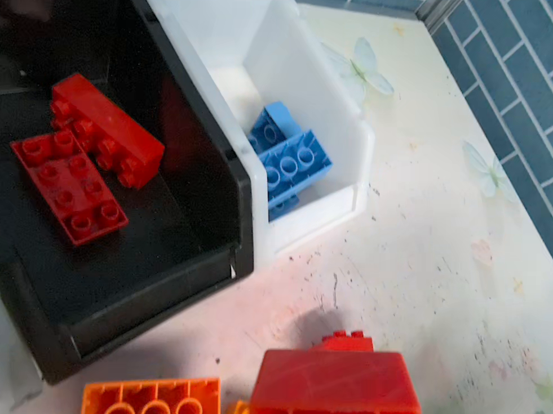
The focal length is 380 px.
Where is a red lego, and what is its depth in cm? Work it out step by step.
Position in the image: (66, 178)
Opposite edges: (39, 136), (102, 235)
Apparent size = sqrt((102 - 39)^2 + (235 - 136)^2) = 117 px
Actual size ≈ 6.5 cm
Depth = focal length * actual size / apparent size = 380 * 6.5 / 117 = 21.1 cm
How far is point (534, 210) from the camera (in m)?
0.611
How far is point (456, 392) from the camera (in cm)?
35.2
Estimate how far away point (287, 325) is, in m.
0.283
